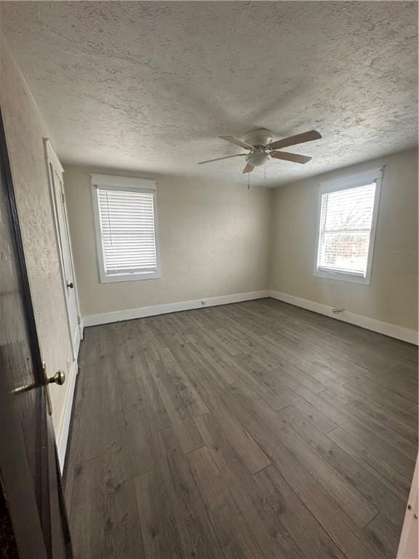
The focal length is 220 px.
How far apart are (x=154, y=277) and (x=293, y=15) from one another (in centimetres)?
354

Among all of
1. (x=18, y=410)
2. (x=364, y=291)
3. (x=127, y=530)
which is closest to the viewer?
(x=18, y=410)

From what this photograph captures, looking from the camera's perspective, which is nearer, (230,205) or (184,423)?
(184,423)

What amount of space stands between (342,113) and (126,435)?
3.24 metres

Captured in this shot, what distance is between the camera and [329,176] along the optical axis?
3.80m

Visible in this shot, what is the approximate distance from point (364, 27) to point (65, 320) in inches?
118

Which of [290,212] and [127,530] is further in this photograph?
[290,212]

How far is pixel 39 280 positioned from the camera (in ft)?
4.75

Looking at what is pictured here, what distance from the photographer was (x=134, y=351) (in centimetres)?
282

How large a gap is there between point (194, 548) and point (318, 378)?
1.74 meters

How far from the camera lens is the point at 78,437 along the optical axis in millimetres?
1613

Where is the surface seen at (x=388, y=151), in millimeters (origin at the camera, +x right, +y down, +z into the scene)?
(2343, -1684, 2887)

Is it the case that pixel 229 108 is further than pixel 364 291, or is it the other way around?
pixel 364 291

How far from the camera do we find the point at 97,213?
3.49 m

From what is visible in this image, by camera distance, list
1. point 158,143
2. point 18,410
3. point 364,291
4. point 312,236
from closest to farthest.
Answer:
point 18,410 < point 158,143 < point 364,291 < point 312,236

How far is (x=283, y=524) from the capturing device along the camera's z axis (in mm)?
1125

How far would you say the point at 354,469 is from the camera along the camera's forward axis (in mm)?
1395

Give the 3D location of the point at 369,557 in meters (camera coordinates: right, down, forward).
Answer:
(0.73, 1.27, 1.01)

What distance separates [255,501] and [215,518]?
0.23 m

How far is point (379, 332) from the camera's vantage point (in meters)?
3.30

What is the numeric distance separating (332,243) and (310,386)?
2.70m

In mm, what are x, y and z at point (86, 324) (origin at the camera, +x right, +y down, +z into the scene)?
(-2001, 742, 3592)

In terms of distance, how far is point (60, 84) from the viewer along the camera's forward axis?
5.17ft
